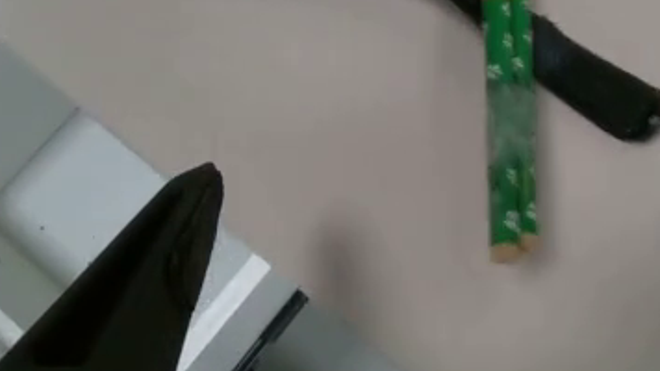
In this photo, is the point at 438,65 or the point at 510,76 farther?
the point at 438,65

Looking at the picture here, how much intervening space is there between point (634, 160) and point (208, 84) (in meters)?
0.138

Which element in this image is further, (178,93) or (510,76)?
(178,93)

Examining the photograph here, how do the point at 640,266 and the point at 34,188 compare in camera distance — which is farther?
the point at 34,188

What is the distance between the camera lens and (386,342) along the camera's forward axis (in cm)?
17.3

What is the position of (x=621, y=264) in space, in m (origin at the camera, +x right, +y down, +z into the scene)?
(0.087, 0.024, 0.169)

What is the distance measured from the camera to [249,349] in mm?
584

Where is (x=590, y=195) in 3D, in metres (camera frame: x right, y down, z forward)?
(0.080, 0.003, 0.176)

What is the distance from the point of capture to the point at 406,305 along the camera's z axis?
175 mm

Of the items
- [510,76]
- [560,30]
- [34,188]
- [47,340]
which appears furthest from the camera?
[34,188]

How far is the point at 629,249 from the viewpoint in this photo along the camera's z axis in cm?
17.0

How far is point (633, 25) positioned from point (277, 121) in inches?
4.80

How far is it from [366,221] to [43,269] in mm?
551

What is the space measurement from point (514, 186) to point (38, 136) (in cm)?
61.6

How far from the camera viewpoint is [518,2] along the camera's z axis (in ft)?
0.556

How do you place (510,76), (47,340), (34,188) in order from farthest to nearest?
1. (34,188)
2. (510,76)
3. (47,340)

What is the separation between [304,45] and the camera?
0.201 meters

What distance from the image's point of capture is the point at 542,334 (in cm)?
16.7

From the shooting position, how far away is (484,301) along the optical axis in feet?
0.564

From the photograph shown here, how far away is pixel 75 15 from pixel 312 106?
8.8 cm

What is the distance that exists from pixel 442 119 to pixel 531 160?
0.136ft

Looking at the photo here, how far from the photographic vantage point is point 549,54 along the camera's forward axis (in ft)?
0.592

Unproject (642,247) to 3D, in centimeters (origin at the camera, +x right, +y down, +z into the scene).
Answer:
(9.4, 1.9, 16.9)
